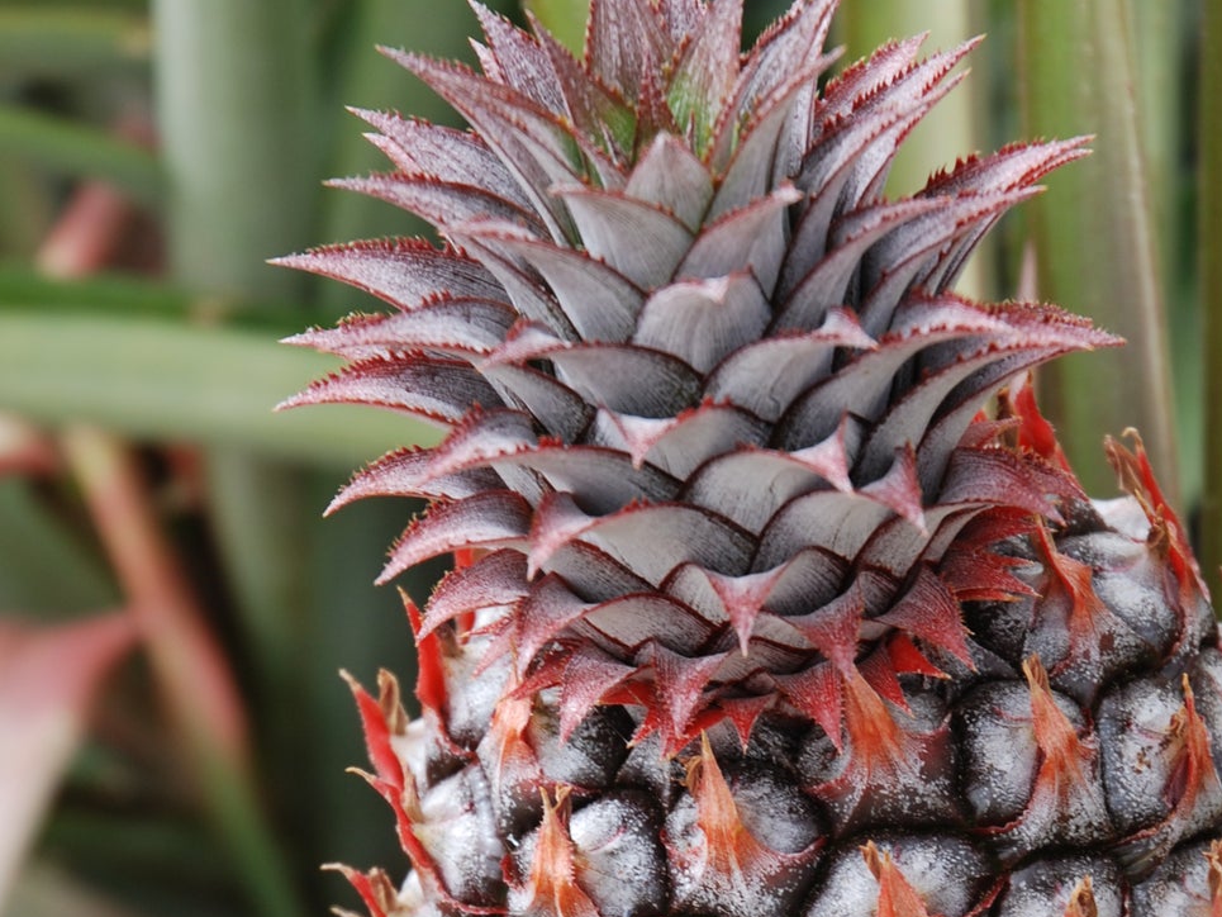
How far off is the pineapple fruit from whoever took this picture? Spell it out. Three hundred fifteen millimetres.
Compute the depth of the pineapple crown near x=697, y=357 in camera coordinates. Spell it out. Three hundred twelve millimetres.
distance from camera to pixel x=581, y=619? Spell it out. Three hundred thirteen millimetres.
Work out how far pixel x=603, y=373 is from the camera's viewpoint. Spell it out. Three hundred eleven millimetres.
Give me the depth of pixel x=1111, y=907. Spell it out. Three hundred seventeen millimetres.
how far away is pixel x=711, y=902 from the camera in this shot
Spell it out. Three hundred fifteen millimetres.
